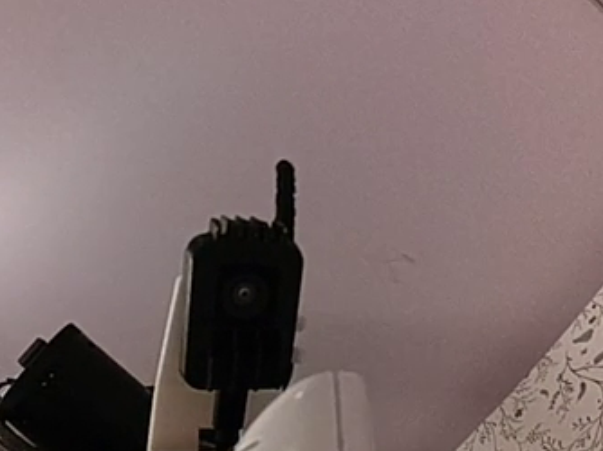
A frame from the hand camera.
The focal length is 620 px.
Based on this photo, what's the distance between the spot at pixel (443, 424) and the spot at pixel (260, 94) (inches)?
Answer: 19.0
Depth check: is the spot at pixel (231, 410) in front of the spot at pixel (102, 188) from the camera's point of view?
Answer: yes
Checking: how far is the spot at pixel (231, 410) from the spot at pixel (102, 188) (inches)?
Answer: 24.1
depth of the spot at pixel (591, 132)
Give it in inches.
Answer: 29.1
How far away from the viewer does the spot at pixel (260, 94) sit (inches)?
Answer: 29.2
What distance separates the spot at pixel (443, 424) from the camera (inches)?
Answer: 30.3
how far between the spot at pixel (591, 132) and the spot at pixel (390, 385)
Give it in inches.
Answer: 16.5
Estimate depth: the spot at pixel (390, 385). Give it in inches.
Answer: 30.2
